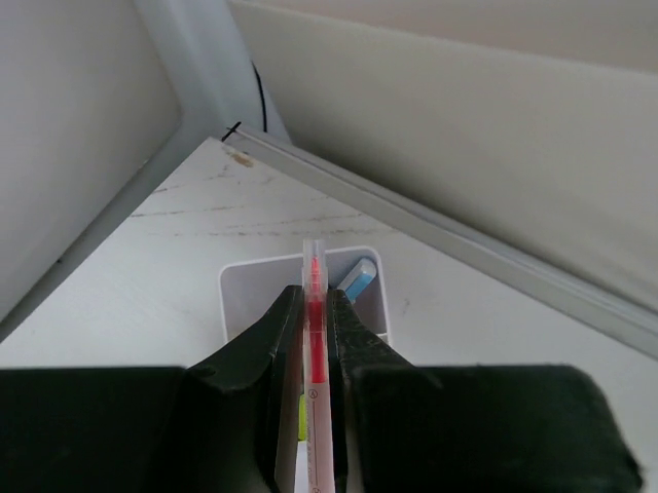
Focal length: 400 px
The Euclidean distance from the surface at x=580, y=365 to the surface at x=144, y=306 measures 387 mm.
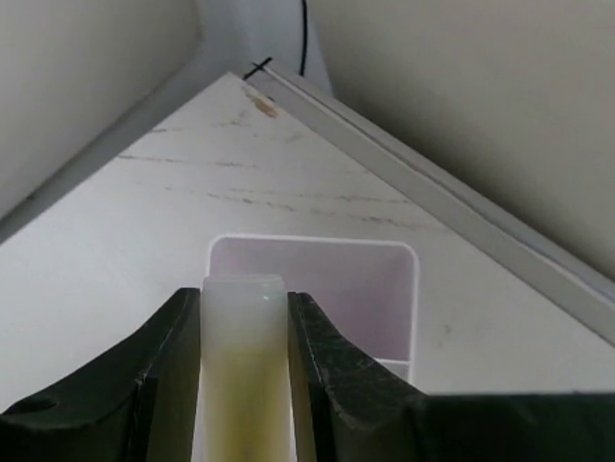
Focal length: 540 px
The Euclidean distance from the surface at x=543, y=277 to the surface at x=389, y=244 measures 193 mm.
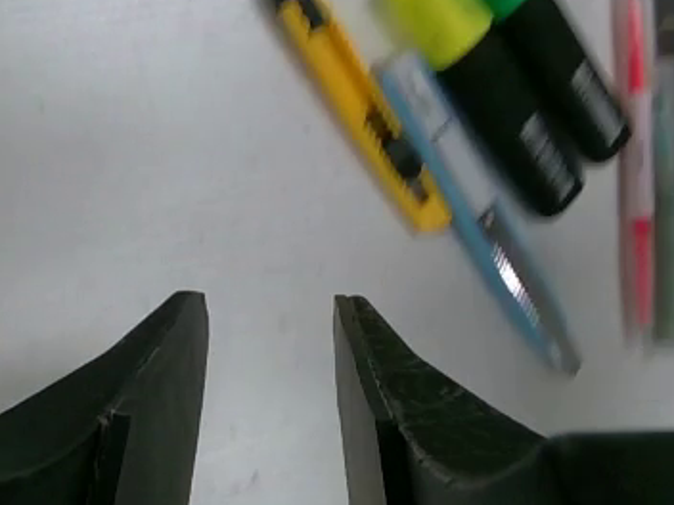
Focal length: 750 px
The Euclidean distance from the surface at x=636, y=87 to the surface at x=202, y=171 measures 176 mm.
